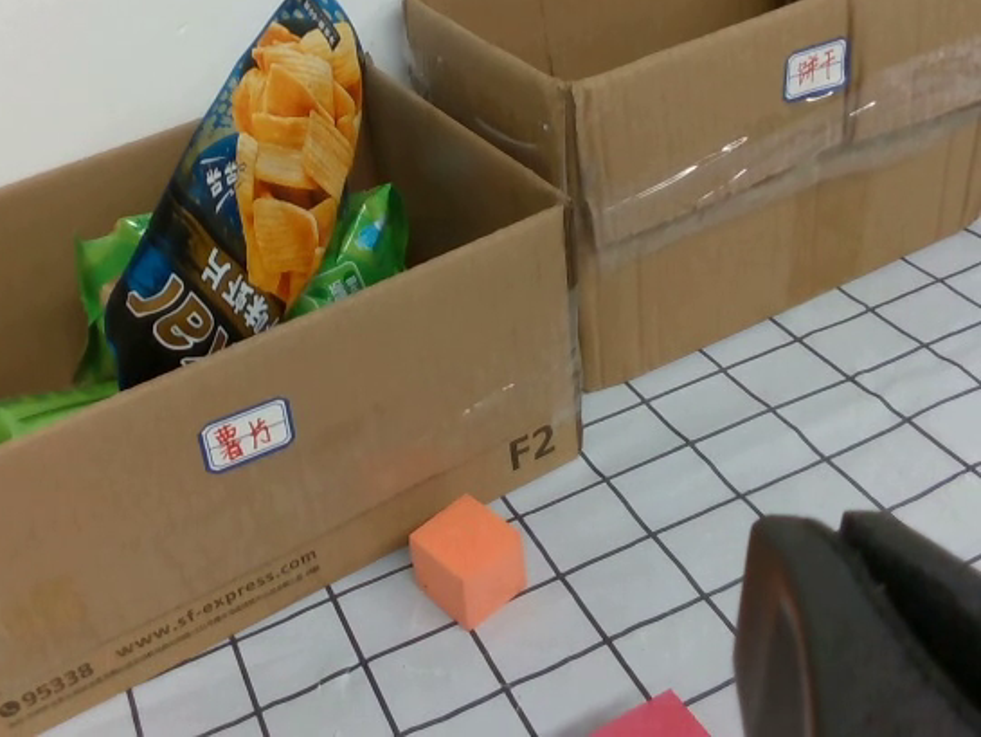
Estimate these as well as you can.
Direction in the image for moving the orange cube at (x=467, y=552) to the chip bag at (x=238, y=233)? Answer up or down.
up

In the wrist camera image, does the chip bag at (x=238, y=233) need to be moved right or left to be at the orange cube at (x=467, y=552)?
right

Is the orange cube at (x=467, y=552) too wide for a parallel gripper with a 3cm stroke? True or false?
true

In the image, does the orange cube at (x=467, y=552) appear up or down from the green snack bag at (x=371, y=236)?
down

